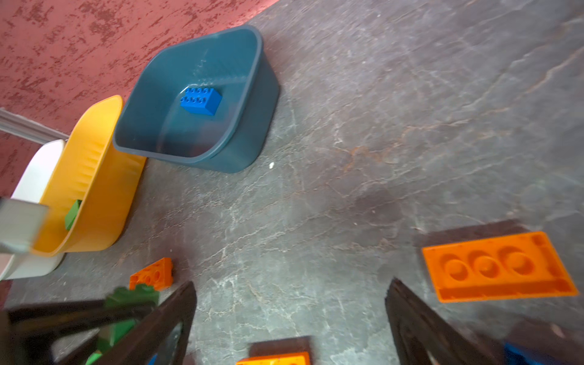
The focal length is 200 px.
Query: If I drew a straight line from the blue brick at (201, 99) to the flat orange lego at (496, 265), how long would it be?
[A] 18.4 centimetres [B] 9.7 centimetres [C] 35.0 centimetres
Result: [C]
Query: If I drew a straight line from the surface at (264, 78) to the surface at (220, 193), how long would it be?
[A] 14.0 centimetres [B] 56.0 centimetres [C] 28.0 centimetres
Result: [A]
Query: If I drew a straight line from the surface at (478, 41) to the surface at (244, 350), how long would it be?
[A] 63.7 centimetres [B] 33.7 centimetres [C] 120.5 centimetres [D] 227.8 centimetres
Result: [B]
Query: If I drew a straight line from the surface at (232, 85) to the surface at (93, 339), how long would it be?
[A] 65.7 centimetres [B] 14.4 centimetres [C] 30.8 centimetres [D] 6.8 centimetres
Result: [C]
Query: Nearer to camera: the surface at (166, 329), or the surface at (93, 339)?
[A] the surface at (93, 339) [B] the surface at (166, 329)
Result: [B]
